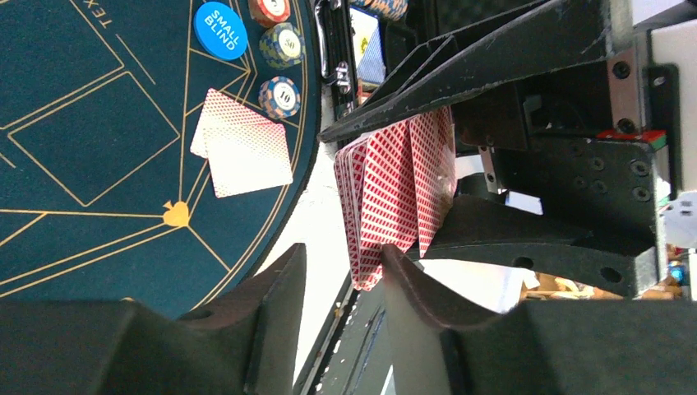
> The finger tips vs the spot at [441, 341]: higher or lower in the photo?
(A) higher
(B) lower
A
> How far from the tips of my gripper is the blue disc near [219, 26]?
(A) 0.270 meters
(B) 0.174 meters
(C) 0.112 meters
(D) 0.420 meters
A
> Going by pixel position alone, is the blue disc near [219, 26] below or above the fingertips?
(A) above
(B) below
A
